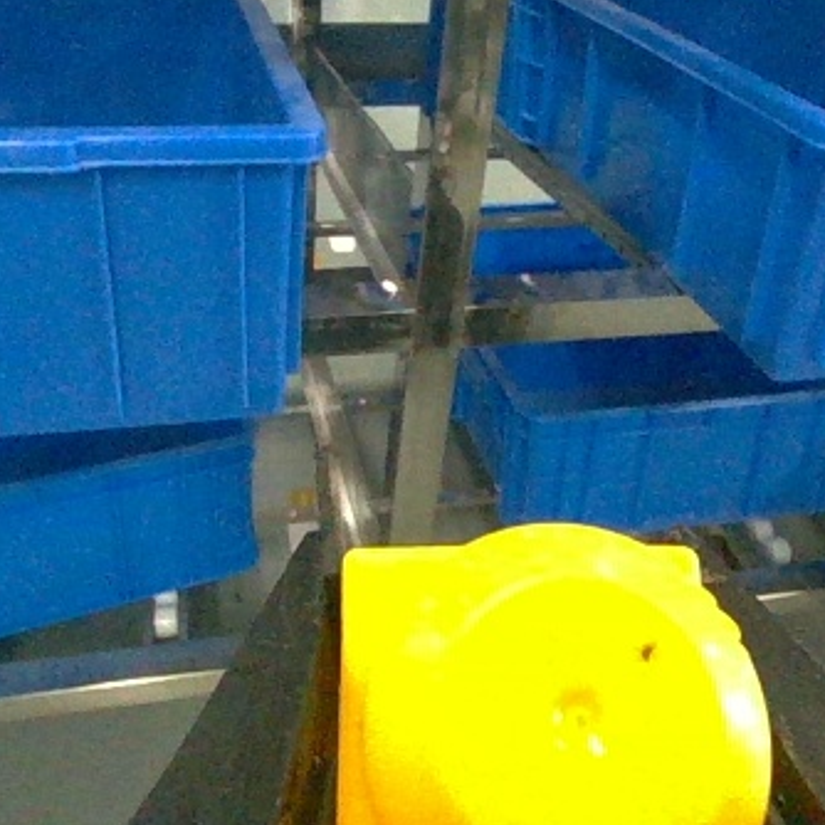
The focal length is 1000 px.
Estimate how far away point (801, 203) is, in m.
0.575
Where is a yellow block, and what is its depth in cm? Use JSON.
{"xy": [559, 722], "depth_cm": 6.5}
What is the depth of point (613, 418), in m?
1.023
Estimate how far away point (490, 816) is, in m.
0.064
